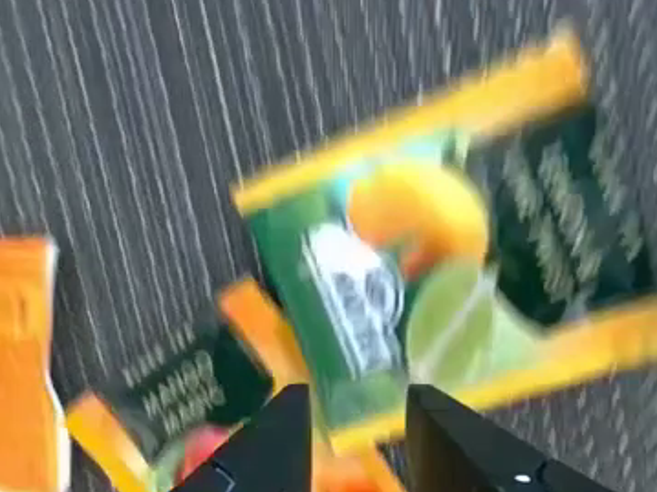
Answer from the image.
Query: Camera's-eye view: which sideways move, right or left, would carry the gripper clear of the mango sachet located at (171, 414)?
Result: right
Query: With pixel x increasing to the right, is the image centre's x minus the mango sachet located at (171, 414)'s x-coordinate negative or positive?
Result: positive
Query: Taking image rows numbered from the bottom, is the row of the green-and-yellow sachet located at (463, 264) minus the row of the mango sachet located at (171, 414) positive or negative?
Result: positive
